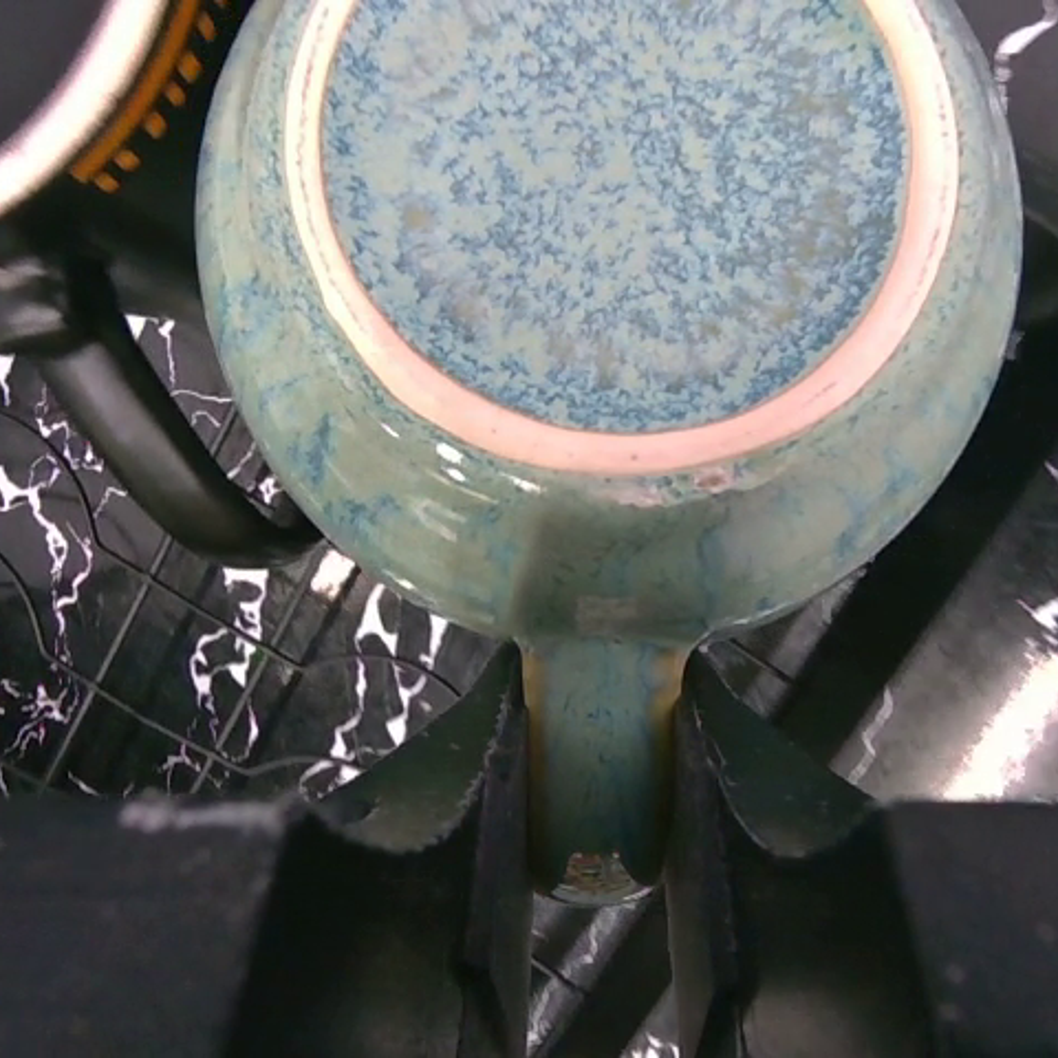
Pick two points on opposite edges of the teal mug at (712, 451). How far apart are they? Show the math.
Real size ≈ 8.3 cm
Endpoints: (263, 451), (957, 451)
Apparent size = 957 - 263 = 694 px
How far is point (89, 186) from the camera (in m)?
0.11
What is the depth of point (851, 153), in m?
0.09
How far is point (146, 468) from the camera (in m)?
0.14
